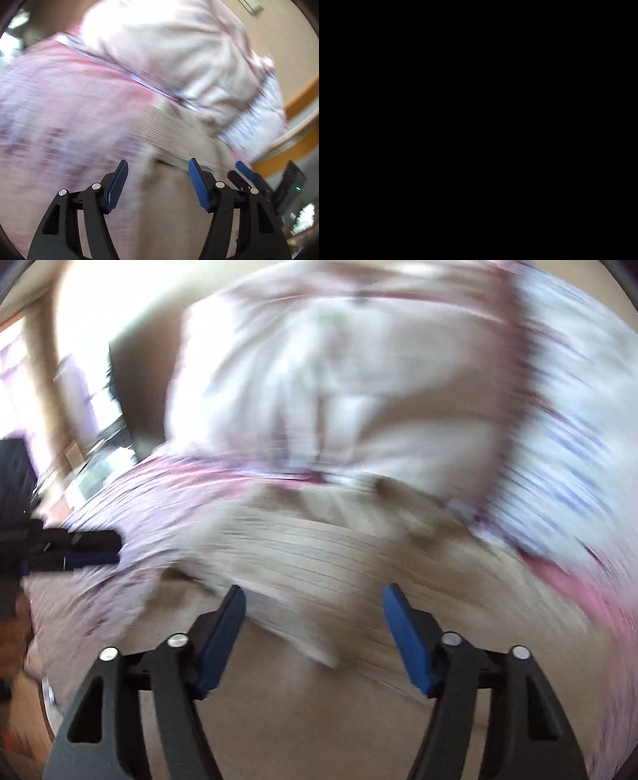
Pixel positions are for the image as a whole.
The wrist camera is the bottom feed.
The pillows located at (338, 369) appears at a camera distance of 222 mm.
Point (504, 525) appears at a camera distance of 235 mm.
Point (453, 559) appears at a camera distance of 248 mm.
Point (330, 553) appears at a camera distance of 243 mm.
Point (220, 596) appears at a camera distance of 220 mm.
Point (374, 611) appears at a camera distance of 212 mm.
